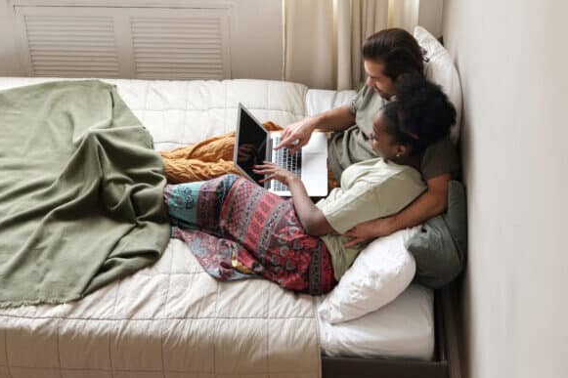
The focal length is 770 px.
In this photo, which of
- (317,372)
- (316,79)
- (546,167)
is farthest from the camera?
(316,79)

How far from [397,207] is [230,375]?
631mm

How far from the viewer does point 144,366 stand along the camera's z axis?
2.03 metres

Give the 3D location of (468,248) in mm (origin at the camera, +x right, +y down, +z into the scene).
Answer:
(484, 156, 2021)

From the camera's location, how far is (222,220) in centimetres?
229

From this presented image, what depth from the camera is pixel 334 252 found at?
6.96ft

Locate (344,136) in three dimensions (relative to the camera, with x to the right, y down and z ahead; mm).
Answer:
(197, -172, 2511)

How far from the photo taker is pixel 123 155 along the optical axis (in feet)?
8.06

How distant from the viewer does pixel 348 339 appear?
2.00 m

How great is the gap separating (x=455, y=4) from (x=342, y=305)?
1.05 meters

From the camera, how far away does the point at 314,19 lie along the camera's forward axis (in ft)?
10.0

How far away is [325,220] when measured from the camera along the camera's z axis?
2098 mm

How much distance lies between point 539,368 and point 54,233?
1513 mm

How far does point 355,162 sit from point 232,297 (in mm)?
614

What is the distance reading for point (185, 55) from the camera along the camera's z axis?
3268 mm

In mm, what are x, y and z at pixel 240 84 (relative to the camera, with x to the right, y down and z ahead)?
(-165, -400, 2953)

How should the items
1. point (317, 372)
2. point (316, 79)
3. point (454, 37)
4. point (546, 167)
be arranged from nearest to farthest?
point (546, 167) < point (317, 372) < point (454, 37) < point (316, 79)

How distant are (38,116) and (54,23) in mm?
652

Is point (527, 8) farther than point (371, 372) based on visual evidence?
No

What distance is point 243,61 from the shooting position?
3.28 m

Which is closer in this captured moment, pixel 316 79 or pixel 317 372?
pixel 317 372

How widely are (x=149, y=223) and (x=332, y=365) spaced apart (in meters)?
0.71
